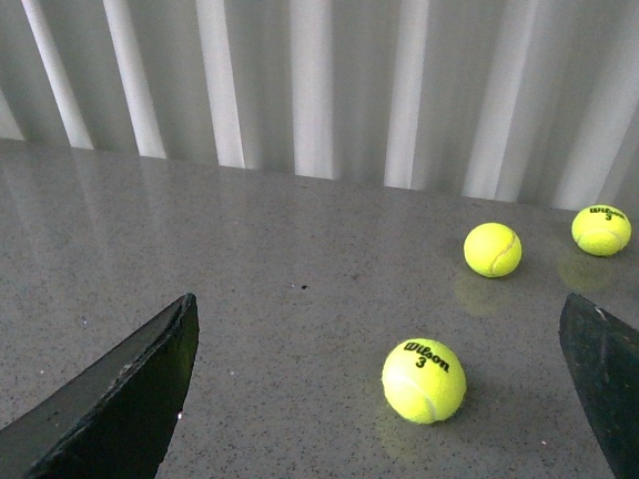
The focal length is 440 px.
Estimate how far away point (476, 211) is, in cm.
69.3
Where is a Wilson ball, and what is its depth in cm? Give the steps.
Location: (422, 373)
Edges: (392, 350), (454, 412)
Size in the image = sqrt((454 - 392)^2 + (412 - 350)^2) = 88 px
True size: about 6.8 cm
Depth = focal length * true size / size in the image = 440 * 6.8 / 88 = 34.0 cm
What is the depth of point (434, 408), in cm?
35.1
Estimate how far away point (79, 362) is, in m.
0.416
